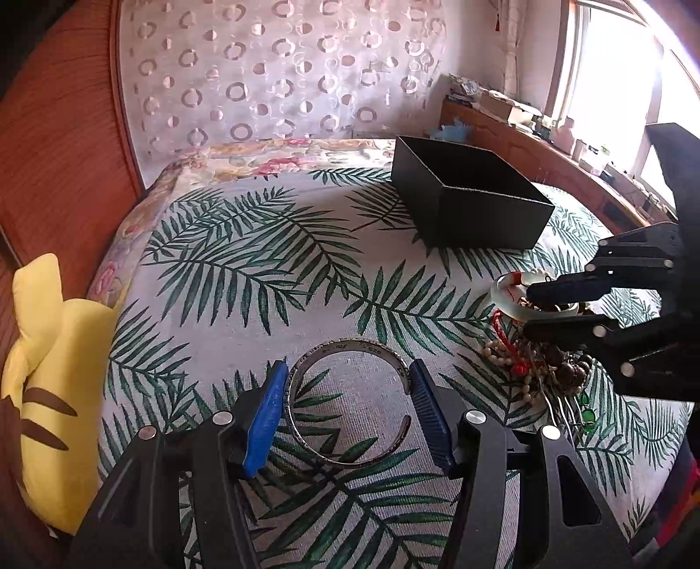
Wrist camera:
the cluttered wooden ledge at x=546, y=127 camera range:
46.7 inches.
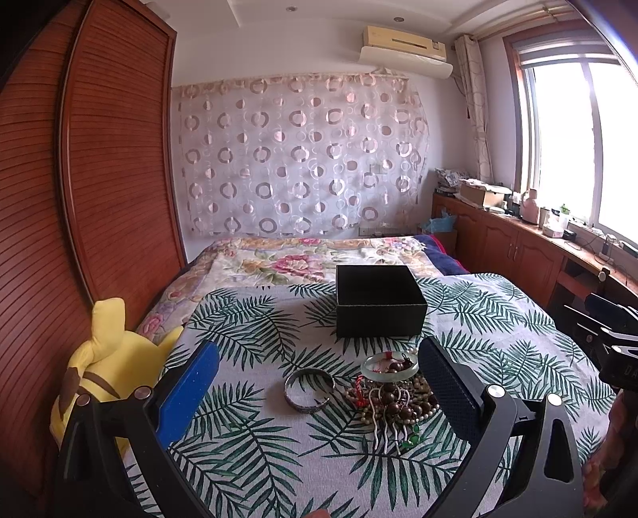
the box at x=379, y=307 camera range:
12.6 inches.
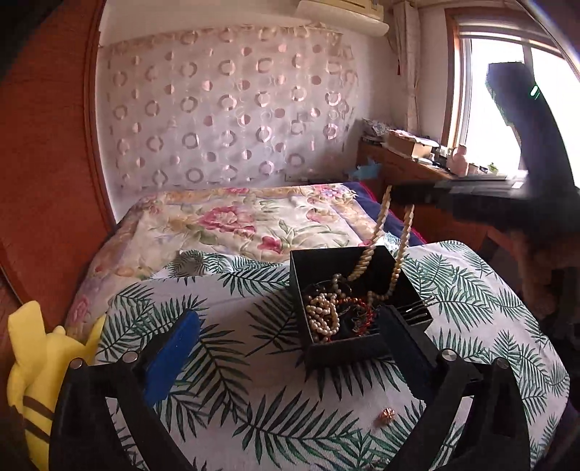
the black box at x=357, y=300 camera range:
9.4 inches.
